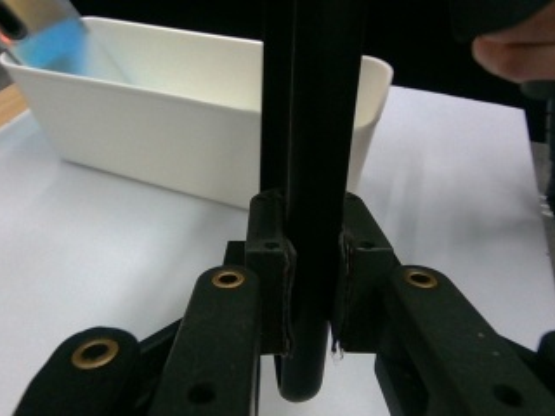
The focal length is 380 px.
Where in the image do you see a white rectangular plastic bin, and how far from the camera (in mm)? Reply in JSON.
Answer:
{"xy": [160, 130], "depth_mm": 258}

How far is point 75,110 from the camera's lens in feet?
0.891

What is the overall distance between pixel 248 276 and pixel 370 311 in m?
0.028

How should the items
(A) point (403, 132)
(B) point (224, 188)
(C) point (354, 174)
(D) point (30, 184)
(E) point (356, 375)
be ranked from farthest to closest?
(A) point (403, 132) > (D) point (30, 184) > (B) point (224, 188) > (C) point (354, 174) > (E) point (356, 375)

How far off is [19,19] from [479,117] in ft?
1.391

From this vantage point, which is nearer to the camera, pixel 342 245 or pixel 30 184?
pixel 342 245

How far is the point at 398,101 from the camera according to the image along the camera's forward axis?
413mm

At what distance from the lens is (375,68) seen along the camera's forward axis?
0.884 feet

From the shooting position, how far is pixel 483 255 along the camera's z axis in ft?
0.888

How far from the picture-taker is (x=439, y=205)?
0.998 feet

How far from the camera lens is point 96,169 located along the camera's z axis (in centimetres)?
32.6

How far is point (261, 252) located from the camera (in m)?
0.078

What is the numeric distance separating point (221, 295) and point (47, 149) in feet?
1.153

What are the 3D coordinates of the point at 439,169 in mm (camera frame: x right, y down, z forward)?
(143, -35, 336)

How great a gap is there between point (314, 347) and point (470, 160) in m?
0.312

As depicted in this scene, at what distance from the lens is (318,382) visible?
0.098 m

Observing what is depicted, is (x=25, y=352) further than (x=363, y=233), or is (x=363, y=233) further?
(x=25, y=352)

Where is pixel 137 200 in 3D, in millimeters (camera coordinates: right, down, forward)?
(-113, -6, 302)

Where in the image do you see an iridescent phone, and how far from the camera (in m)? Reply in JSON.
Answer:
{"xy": [37, 30], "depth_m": 0.287}
